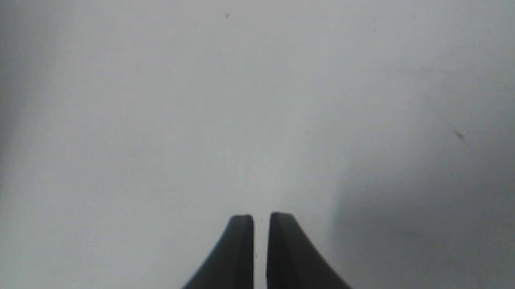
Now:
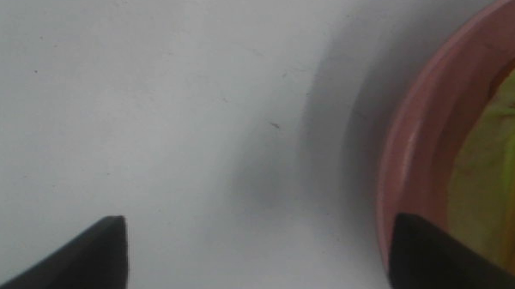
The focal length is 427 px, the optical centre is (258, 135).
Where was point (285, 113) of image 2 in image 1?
out of view
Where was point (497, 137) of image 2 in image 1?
out of view
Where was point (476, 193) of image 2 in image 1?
out of view
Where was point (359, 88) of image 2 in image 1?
out of view
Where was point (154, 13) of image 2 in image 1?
[381, 190]
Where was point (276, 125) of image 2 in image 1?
out of view
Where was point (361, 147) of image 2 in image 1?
out of view
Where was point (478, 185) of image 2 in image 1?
out of view
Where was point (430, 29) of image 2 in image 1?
out of view
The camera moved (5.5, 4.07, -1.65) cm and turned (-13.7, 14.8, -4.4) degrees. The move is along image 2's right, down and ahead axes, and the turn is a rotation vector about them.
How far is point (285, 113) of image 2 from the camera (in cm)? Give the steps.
In image 1: out of view, so can't triangulate
Depth ≈ 21.7 cm
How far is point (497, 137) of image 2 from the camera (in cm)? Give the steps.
In image 1: out of view, so can't triangulate
Depth ≈ 19.2 cm
